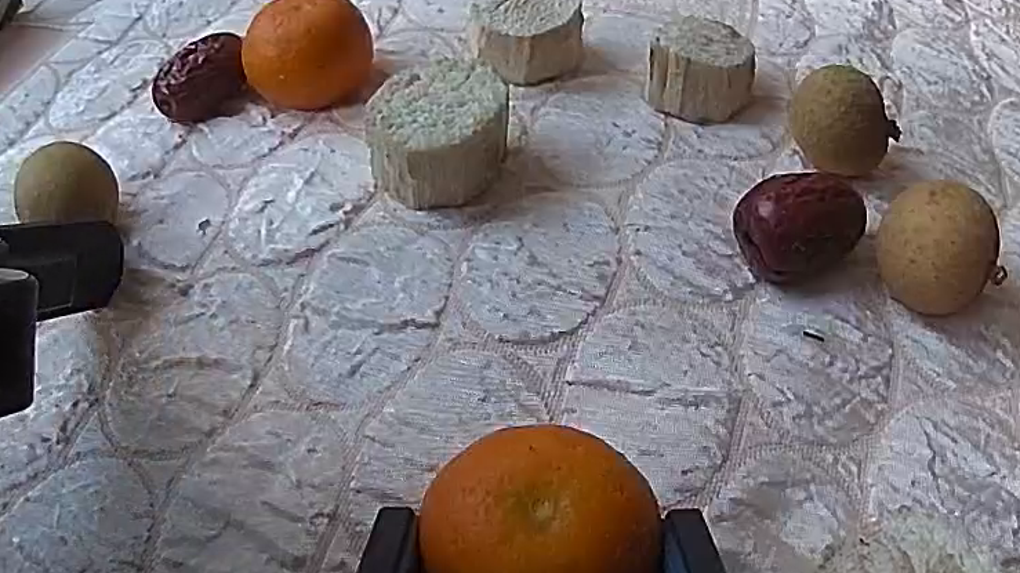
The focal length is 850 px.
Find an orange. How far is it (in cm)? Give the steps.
Pixel: (534, 533)
Opposite edges: (420, 544), (659, 544)
Size in the image = 659 − 420 = 239 px
Physical size ≈ 3.1 cm
Distance = focal length × physical size ÷ size in the image = 850 × 3.1 ÷ 239 = 11.0 cm
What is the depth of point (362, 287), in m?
0.166
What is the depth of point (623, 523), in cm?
10.6
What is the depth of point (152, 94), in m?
0.213
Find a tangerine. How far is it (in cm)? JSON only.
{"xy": [305, 53], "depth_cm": 19.1}
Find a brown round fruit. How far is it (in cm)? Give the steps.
Pixel: (795, 228)
Opposite edges: (776, 176), (823, 270)
Size in the image = √((823 − 776)² + (270 − 176)²) = 105 px
Physical size ≈ 2.1 cm
Distance = focal length × physical size ÷ size in the image = 850 × 2.1 ÷ 105 = 17.0 cm
